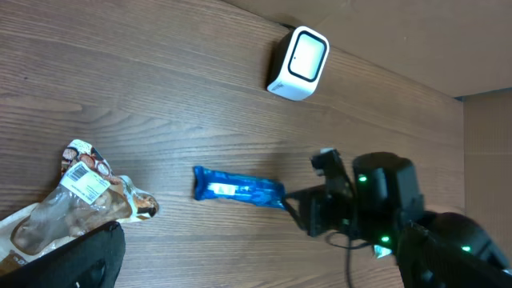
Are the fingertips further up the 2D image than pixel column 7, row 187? no
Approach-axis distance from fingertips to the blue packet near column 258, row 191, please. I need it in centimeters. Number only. 33.3
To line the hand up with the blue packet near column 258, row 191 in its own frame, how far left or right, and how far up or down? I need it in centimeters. 0.2 to the right, 22.4 down
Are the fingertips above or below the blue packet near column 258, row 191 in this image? below
